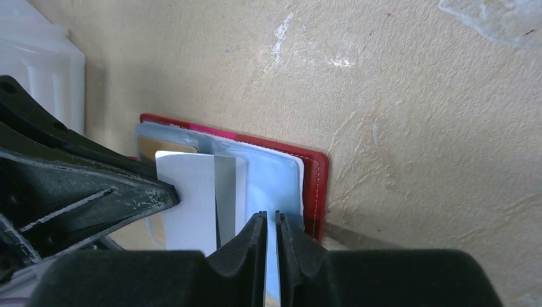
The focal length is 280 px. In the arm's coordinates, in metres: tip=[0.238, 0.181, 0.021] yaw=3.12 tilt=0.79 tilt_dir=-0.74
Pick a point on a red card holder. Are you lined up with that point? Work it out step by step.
Red card holder: at (315, 159)
Going straight down, the gripper lands at: (287, 214)
Error right in the picture: about 0.017 m
Error up in the picture: about 0.035 m
Picture right, in the arm's axes = (cos(yaw), sin(yaw)) = (cos(3.12), sin(3.12)) = (-1.000, 0.022)
Picture up, in the arm's axes = (-sin(yaw), cos(yaw)) = (-0.022, -1.000)
Move = error right * picture right + error up * picture up = 0.017 * (-1.000, 0.022) + 0.035 * (-0.022, -1.000) = (-0.018, -0.035) m
Goal = tip + move = (0.238, 0.181) + (-0.018, -0.035) = (0.220, 0.146) m
Length of the move = sqrt((-0.018)^2 + (-0.035)^2) = 0.039 m
Lined up (within 0.02 m)? 0.039 >= 0.02, so no
